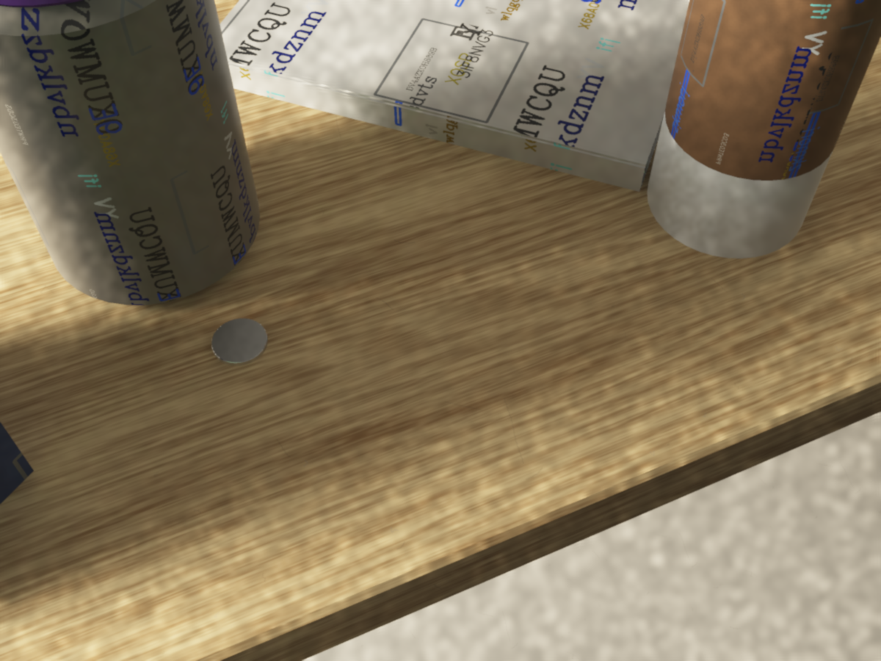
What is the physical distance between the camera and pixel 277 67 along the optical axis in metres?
0.414

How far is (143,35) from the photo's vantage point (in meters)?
0.270

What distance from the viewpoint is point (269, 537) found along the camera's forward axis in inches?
11.86

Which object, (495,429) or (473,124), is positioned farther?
(473,124)

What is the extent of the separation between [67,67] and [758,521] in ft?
3.516

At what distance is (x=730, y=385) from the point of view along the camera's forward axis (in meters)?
0.333

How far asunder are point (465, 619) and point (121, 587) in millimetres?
862

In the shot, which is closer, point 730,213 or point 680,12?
point 730,213

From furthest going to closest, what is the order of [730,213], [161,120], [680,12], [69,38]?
[680,12]
[730,213]
[161,120]
[69,38]

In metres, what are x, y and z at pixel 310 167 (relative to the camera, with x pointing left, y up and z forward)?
(0.052, 0.065, 0.397)

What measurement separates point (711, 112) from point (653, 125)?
68mm

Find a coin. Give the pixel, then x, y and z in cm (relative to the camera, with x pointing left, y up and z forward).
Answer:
(239, 341), at (6.9, -0.4, 34.3)

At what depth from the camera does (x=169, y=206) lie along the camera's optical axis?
31.7cm

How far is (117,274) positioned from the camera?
33.5 cm

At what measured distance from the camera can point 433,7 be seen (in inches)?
17.23

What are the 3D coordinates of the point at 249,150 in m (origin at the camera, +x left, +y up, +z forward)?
(0.078, 0.073, 0.403)

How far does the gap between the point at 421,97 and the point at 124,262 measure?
0.462 ft

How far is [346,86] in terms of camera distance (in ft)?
1.333
